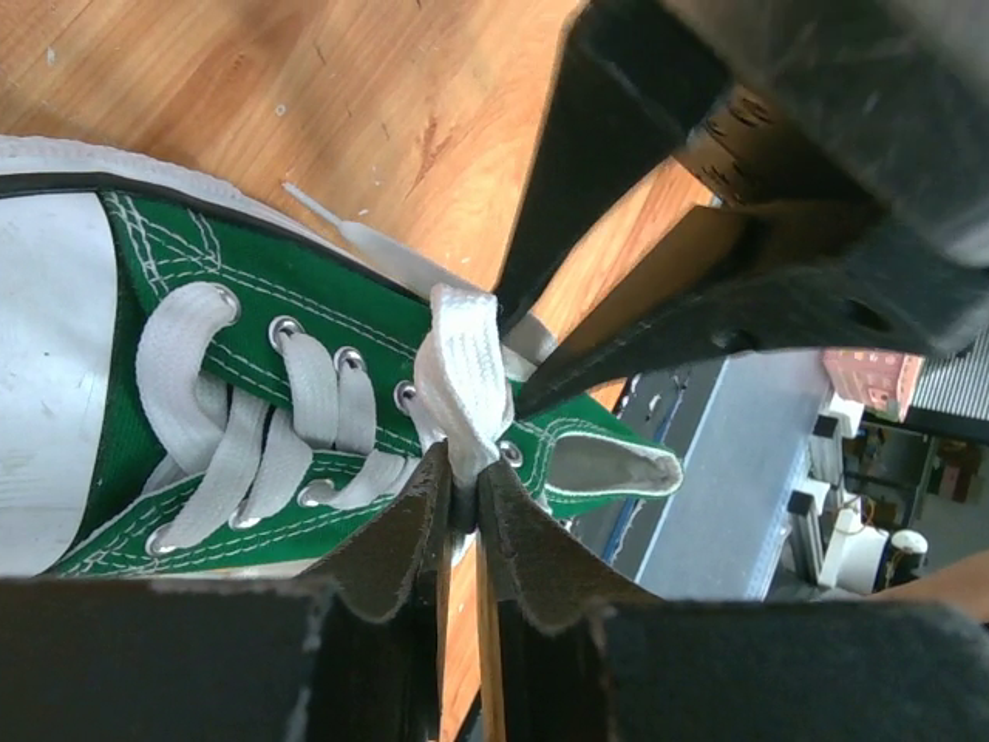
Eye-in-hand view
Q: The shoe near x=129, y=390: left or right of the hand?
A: Left
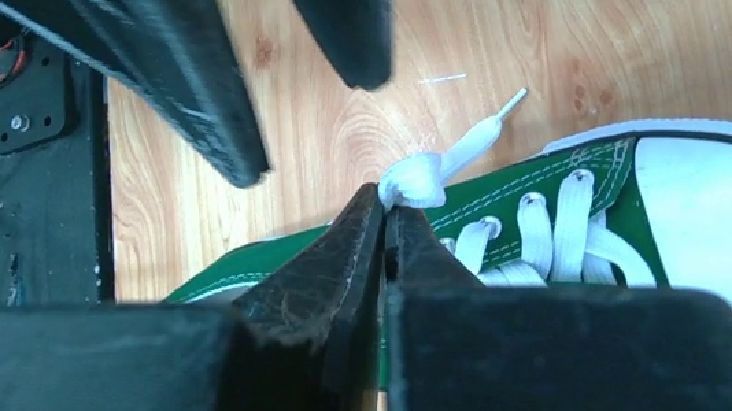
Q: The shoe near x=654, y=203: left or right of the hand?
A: Right
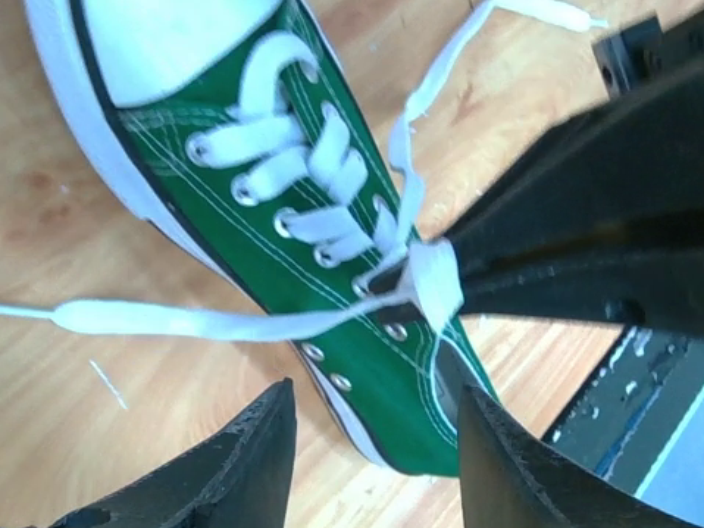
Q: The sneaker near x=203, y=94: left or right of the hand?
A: Left
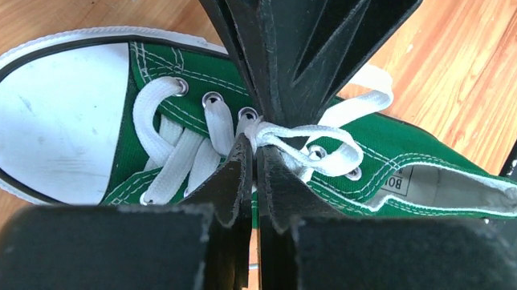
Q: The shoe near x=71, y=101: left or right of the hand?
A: Left
